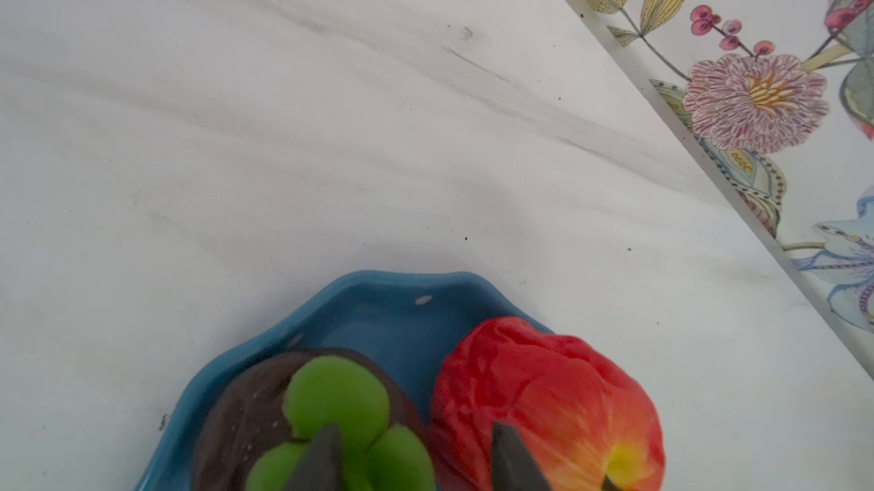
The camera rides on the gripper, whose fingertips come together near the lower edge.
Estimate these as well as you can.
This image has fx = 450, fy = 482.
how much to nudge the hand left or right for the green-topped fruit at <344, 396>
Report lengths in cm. 1.6 cm to the left
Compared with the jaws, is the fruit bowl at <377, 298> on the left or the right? left
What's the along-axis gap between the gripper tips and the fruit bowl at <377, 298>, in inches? 2.6 in
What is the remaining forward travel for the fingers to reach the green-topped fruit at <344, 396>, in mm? 6 mm
